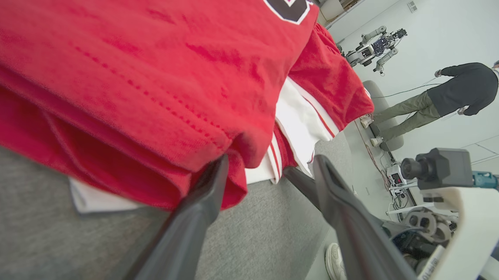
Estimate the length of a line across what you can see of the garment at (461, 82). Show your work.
True span: about 48.5 cm
Endpoints: (459, 65), (467, 114)
Span in pixels = sqrt((467 - 459)^2 + (114 - 65)^2) = 50 px
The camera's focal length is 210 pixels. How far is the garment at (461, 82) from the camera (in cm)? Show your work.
Distance = focal length * true span / span in pixels = 210 * 48.5 / 50 = 203.7 cm
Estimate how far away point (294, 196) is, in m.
0.190
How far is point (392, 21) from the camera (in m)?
2.717
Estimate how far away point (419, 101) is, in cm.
217.2
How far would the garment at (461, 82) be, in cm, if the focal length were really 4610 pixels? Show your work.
Distance = focal length * true span / span in pixels = 4610 * 48.5 / 50 = 4471.7 cm
